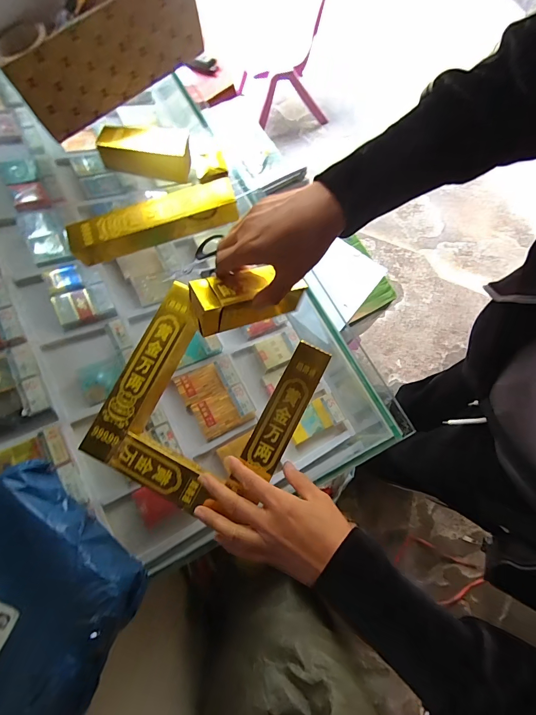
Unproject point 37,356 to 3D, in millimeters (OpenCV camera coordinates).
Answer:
(-358, -1, 526)

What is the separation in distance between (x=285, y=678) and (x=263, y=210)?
0.968 m

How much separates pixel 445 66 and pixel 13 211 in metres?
2.421

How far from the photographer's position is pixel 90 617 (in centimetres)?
32.7

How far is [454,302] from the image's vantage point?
4.372 ft

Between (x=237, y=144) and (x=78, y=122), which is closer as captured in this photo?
(x=78, y=122)

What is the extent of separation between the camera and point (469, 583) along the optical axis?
3.677 feet

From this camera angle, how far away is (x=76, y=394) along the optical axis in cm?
52.5

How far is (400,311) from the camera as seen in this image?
4.412ft

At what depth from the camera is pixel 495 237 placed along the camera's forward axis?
136.0 cm

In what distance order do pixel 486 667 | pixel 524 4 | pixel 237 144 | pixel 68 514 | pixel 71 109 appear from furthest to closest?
pixel 524 4
pixel 237 144
pixel 71 109
pixel 68 514
pixel 486 667

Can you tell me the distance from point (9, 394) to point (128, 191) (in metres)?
0.441

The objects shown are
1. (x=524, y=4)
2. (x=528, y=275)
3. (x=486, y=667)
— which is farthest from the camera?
(x=524, y=4)

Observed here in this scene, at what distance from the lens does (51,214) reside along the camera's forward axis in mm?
616

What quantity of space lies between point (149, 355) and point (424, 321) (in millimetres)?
1200

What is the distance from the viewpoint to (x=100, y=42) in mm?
465

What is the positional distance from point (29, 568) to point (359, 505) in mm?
1044

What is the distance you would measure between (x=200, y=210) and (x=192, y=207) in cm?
1.1

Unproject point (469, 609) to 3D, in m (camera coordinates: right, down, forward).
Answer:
(0.650, 0.813, 1.092)

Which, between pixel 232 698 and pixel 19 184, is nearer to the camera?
pixel 19 184

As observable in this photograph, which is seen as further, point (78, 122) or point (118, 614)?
point (78, 122)

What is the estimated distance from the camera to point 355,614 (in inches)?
11.11

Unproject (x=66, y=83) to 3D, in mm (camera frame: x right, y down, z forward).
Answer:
(-288, -392, 484)
